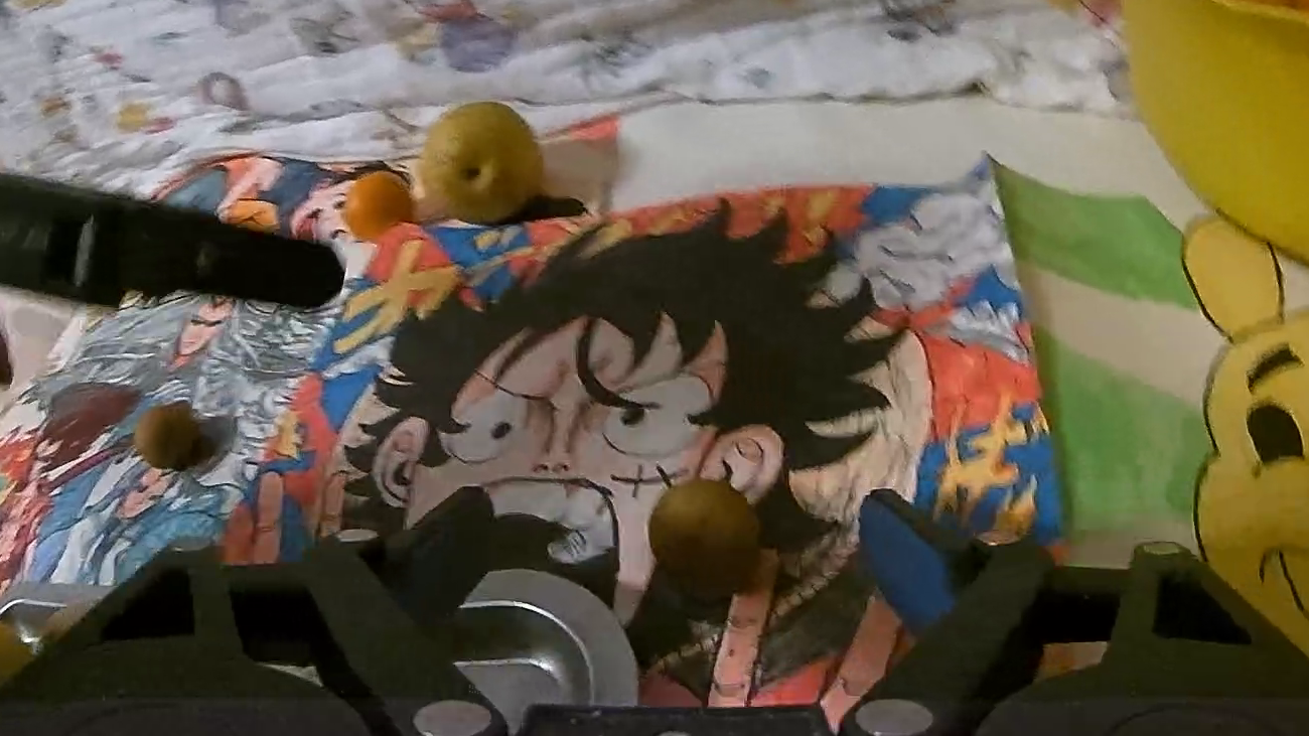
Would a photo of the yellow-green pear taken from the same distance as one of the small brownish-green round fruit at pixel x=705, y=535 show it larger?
Yes

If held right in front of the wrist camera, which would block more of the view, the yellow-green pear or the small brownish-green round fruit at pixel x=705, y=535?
The yellow-green pear

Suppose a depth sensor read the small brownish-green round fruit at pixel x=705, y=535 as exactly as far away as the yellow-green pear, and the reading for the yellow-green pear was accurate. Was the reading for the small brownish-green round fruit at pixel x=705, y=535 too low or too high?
Too high

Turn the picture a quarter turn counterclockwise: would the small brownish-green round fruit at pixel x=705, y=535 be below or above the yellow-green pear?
Above

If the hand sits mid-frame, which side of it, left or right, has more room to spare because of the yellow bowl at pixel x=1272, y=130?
Left

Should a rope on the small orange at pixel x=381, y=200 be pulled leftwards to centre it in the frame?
No

